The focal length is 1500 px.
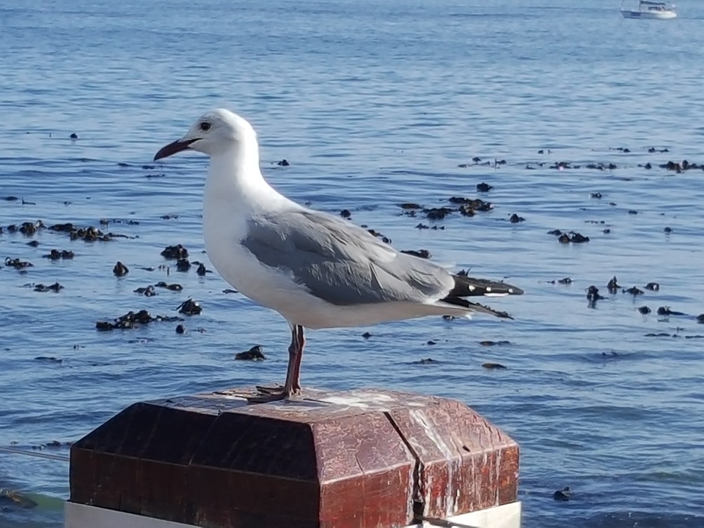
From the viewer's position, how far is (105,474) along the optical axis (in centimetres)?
251

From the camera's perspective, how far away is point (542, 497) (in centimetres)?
843

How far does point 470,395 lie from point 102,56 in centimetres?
4850

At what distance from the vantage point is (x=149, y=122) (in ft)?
101

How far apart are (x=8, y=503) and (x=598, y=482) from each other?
11.0 feet

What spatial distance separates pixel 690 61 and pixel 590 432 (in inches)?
2168

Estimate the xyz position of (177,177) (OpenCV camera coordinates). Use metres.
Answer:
(-2.58, -1.28, 22.07)

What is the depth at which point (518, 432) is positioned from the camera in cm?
961

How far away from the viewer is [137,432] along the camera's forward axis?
8.20 ft

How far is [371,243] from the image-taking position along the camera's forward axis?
4.63 m

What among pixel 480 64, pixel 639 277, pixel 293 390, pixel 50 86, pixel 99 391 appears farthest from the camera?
pixel 480 64

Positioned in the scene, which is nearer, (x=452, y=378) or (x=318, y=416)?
(x=318, y=416)

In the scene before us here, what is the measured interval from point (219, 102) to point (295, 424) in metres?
34.9

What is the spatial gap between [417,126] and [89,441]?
2828cm

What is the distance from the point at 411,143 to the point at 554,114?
8488 millimetres

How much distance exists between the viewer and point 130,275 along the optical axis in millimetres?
14163

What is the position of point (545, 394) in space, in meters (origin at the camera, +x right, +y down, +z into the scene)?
(1.35, 0.91, 10.44)

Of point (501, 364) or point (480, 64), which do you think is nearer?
point (501, 364)

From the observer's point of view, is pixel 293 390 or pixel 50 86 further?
pixel 50 86

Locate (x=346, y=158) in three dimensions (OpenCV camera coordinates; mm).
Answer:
(-90, -1725, 24515)

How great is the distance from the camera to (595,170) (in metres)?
23.9

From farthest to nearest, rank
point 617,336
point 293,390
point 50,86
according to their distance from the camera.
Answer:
point 50,86, point 617,336, point 293,390

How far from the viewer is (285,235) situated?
440cm
